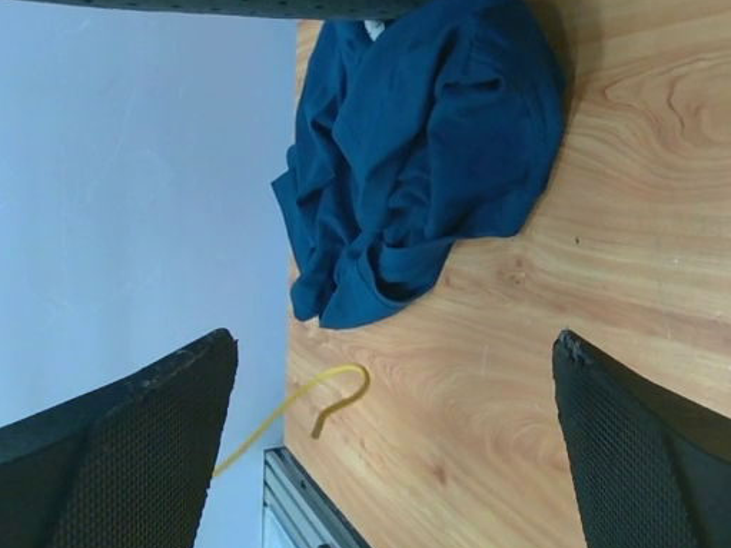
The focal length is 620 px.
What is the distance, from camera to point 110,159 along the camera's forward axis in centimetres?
69.9

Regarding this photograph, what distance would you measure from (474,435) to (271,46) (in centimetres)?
54.5

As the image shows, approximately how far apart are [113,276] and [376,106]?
0.43 m

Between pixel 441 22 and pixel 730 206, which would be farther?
pixel 441 22

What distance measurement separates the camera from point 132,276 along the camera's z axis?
0.73m

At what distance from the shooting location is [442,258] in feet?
1.42

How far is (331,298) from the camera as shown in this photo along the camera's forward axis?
0.55m

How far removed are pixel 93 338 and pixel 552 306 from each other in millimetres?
564

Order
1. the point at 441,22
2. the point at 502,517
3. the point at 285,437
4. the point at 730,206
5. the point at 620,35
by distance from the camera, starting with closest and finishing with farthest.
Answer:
the point at 730,206 → the point at 620,35 → the point at 441,22 → the point at 502,517 → the point at 285,437

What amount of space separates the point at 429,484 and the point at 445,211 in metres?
0.21

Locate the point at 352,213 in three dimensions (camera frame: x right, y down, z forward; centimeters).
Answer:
(-1.0, -5.2, 53.5)

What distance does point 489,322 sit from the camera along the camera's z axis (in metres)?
0.39

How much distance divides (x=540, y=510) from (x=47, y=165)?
0.60 meters

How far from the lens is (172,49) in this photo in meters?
0.71

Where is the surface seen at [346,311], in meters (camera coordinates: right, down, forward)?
(-0.015, 0.032, 0.541)

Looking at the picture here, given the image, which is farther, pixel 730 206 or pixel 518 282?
pixel 518 282

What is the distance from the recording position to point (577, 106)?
0.32 m

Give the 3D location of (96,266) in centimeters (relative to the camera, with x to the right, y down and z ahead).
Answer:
(-29.8, -0.8, 71.1)

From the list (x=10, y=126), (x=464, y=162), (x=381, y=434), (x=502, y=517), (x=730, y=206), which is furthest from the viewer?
(x=10, y=126)

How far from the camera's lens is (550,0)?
0.33 m

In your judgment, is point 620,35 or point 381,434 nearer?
point 620,35

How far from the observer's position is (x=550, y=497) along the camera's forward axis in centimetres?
34.3

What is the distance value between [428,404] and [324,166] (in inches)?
8.96
